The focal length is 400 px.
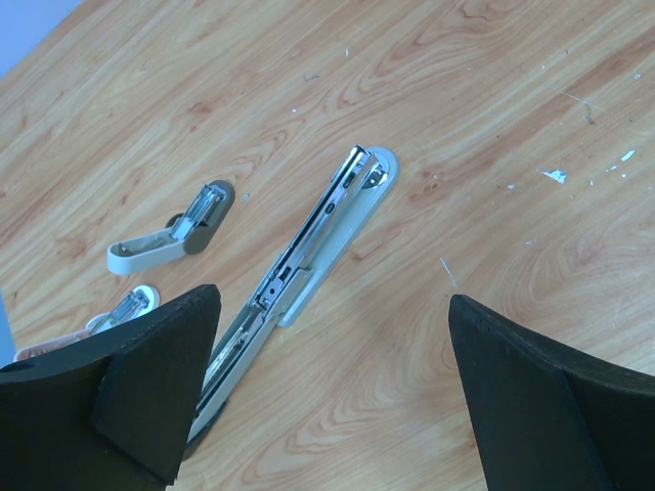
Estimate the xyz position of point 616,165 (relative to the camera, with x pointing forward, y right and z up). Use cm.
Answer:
(25.0, 17.9, 5.3)

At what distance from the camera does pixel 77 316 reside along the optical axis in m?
0.374

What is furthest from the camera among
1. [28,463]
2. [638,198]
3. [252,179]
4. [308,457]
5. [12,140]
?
[12,140]

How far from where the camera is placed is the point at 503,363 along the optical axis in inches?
3.92

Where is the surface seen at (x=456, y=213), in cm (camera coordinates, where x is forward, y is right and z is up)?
(27.8, 8.6, 2.5)

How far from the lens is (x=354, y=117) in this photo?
31.8 centimetres

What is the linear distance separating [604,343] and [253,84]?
334 millimetres

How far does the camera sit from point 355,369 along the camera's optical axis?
0.921 feet

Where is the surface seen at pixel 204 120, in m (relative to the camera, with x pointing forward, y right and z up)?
(0.368, -0.120, 0.119)

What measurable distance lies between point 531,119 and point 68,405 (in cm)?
29.8

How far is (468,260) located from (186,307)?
202 mm

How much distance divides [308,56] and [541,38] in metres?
0.182

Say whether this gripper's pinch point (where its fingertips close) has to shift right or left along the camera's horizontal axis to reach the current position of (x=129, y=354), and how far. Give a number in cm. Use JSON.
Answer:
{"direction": "left", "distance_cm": 4.4}

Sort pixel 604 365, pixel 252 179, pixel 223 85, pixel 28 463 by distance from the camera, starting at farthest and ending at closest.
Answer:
pixel 223 85
pixel 252 179
pixel 604 365
pixel 28 463

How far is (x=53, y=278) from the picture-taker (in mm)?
394

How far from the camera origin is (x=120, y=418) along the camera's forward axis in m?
0.084

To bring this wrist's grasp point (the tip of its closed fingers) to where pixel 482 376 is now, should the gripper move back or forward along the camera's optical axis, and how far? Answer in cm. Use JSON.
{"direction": "back", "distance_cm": 3.5}

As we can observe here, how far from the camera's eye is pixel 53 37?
0.466 meters

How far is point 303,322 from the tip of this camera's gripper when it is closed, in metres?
0.157

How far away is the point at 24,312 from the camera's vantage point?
1.308ft

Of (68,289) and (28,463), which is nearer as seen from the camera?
(28,463)

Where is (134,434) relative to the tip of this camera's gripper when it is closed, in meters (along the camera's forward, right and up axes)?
(-0.059, -0.045, -0.024)

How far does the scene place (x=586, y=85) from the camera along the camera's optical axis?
0.870 ft

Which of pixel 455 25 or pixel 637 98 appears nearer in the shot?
pixel 637 98

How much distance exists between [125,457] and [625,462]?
0.311 ft

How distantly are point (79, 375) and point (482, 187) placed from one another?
261mm

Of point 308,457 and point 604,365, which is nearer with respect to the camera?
point 604,365
